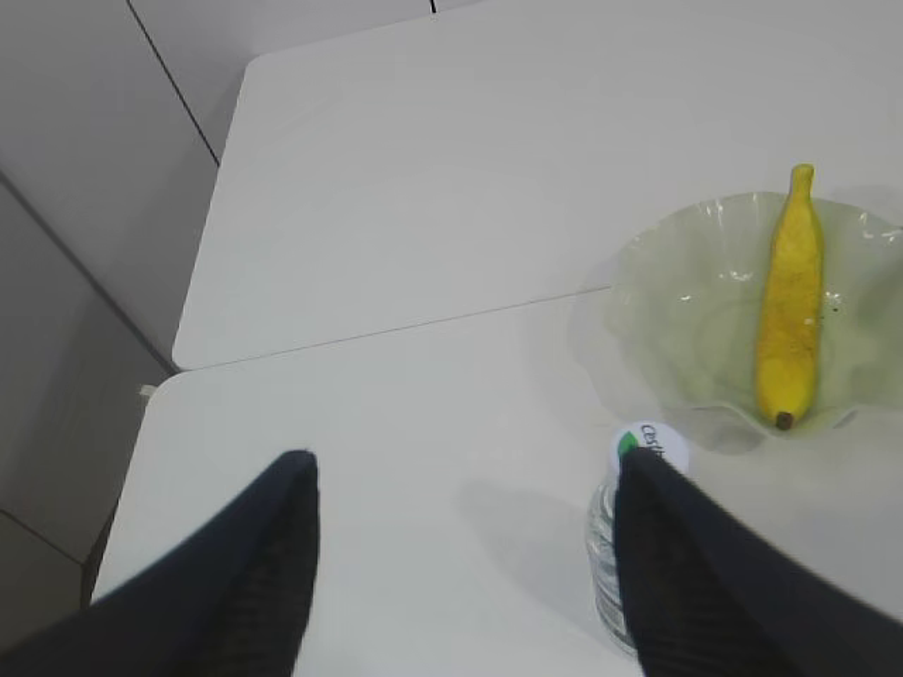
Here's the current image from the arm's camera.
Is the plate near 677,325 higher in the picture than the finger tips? yes
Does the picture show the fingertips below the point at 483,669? no
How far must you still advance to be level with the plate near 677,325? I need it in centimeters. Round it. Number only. 39
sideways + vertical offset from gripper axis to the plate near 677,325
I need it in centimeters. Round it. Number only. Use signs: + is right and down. (16, 12)
